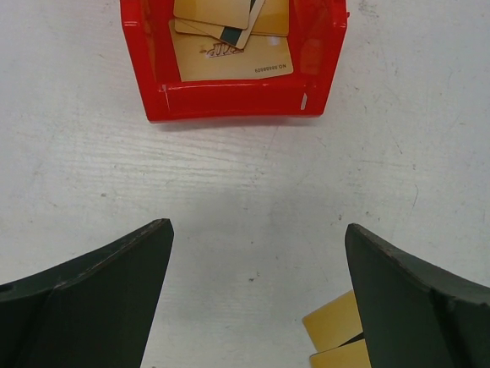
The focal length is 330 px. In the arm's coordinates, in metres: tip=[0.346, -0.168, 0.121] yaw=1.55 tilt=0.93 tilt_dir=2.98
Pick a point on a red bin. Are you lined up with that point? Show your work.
Red bin: pixel (318, 16)
Going straight down, the gripper lands at: (238, 218)
Error right in the image ≈ 0.043 m
Error up in the image ≈ 0.128 m
Image right, in the arm's axes = (cos(yaw), sin(yaw)) = (cos(1.55), sin(1.55)) = (0.021, 1.000)
Image up, in the arm's axes = (-sin(yaw), cos(yaw)) = (-1.000, 0.021)
Move = error right × image right + error up × image up = 0.043 × (0.021, 1.000) + 0.128 × (-1.000, 0.021) = (-0.127, 0.046) m
Target = tip + move = (0.346, -0.168) + (-0.127, 0.046) = (0.219, -0.122) m
Distance to move = √((-0.127)² + 0.046²) = 0.135 m
Lined up (within 0.02 m)? 0.135 ≥ 0.02, so no
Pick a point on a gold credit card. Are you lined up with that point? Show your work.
Gold credit card: pixel (235, 37)
Going straight down, the gripper lands at: (238, 218)
Error right in the image ≈ -0.005 m
Error up in the image ≈ 0.134 m
Image right, in the arm's axes = (cos(yaw), sin(yaw)) = (cos(1.55), sin(1.55)) = (0.021, 1.000)
Image up, in the arm's axes = (-sin(yaw), cos(yaw)) = (-1.000, 0.021)
Move = error right × image right + error up × image up = -0.005 × (0.021, 1.000) + 0.134 × (-1.000, 0.021) = (-0.134, -0.002) m
Target = tip + move = (0.346, -0.168) + (-0.134, -0.002) = (0.212, -0.170) m
Distance to move = √((-0.134)² + (-0.002)²) = 0.134 m
Lined up (within 0.02 m)? 0.134 ≥ 0.02, so no
